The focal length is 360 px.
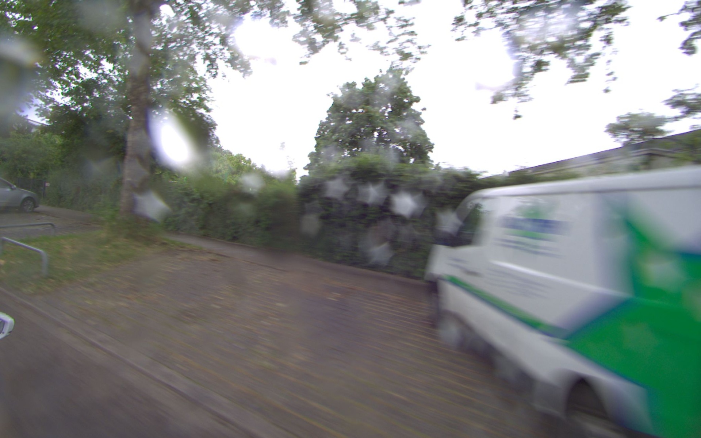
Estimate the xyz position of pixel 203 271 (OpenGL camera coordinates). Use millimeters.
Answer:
(-3040, -844, -7378)

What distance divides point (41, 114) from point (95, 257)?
1404 centimetres

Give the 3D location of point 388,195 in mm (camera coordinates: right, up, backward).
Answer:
(956, 847, -9437)

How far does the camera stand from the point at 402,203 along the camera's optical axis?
29.3 feet

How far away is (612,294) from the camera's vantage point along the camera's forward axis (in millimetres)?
2064

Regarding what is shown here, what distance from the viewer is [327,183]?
10196 millimetres

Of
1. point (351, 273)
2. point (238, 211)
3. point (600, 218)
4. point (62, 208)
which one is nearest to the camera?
point (600, 218)

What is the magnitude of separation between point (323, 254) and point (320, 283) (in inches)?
121

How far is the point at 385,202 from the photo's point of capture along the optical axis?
9.47 m

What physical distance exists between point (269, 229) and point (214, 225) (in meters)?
2.60

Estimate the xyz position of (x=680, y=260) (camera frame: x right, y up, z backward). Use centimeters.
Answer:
(157, -15, -173)

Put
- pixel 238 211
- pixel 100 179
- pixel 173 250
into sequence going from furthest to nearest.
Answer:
1. pixel 100 179
2. pixel 238 211
3. pixel 173 250

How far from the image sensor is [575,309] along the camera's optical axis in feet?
7.64

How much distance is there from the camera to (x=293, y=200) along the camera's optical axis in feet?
35.2

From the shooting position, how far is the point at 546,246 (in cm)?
274

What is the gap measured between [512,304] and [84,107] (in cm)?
2064

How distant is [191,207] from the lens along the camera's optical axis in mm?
13712

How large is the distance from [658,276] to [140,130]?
32.3ft

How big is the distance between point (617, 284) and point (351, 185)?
799 cm

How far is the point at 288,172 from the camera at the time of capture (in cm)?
2910

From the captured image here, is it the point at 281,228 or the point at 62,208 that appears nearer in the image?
the point at 281,228

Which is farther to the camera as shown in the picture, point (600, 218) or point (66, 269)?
point (66, 269)

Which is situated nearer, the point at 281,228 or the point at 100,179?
the point at 281,228
